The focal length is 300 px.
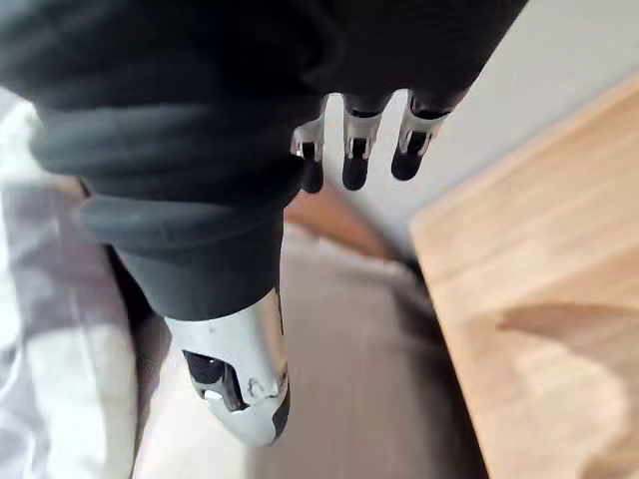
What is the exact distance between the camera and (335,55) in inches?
2.18

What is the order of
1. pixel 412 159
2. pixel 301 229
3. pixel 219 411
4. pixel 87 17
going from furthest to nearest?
pixel 301 229, pixel 412 159, pixel 219 411, pixel 87 17

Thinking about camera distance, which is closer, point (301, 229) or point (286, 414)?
point (286, 414)

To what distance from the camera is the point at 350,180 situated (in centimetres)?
17.4

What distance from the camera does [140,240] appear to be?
5.8 cm

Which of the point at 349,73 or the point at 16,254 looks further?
the point at 16,254

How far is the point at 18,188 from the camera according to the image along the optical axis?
11.57 inches

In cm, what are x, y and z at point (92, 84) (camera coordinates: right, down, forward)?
(-3.1, -2.4, 4.3)

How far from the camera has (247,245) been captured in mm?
65

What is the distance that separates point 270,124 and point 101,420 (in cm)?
30.1

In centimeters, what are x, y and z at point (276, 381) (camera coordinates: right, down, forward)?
(-1.1, 4.0, 9.2)

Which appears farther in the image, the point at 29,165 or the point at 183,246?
the point at 29,165

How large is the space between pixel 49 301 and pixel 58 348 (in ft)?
0.154

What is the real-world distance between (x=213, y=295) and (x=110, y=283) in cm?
33.5

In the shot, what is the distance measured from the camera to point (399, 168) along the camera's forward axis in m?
0.158

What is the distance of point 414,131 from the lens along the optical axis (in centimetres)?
13.5

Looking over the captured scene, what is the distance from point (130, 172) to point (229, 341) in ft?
0.150

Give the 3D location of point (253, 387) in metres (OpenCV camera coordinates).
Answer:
(-0.017, 0.040, 0.087)

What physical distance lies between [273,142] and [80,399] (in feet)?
0.995

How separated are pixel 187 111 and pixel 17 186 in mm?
372

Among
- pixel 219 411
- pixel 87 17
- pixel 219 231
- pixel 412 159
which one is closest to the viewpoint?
pixel 87 17

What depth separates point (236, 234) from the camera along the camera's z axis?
0.061m

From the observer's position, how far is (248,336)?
0.256ft
